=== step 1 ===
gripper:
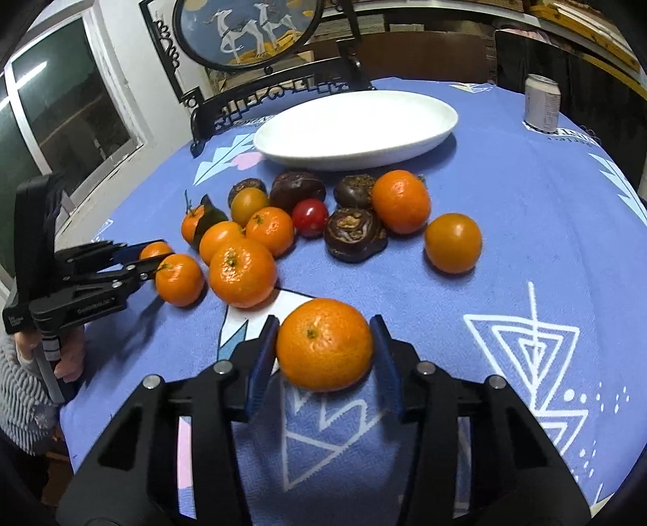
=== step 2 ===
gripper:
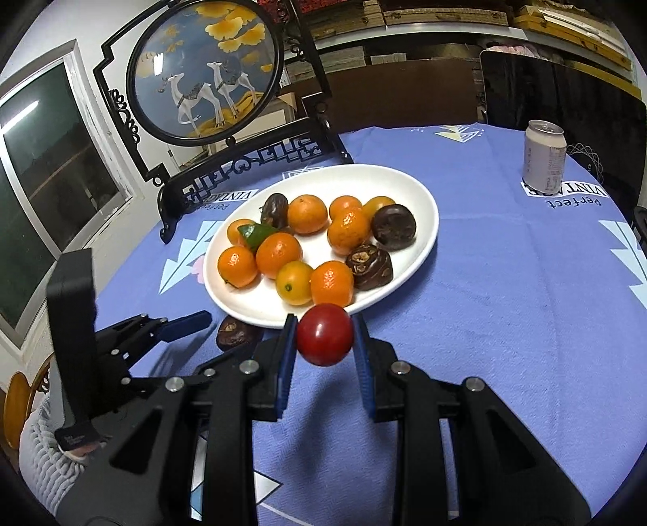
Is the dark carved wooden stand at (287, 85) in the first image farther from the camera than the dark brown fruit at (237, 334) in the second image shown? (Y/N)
Y.
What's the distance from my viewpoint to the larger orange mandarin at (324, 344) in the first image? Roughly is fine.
0.10 m.
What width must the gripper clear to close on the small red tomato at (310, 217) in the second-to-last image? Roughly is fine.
0.03 m.
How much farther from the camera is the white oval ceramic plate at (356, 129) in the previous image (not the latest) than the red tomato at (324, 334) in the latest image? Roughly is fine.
0.20 m.
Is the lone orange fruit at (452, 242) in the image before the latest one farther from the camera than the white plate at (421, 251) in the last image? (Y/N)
N.
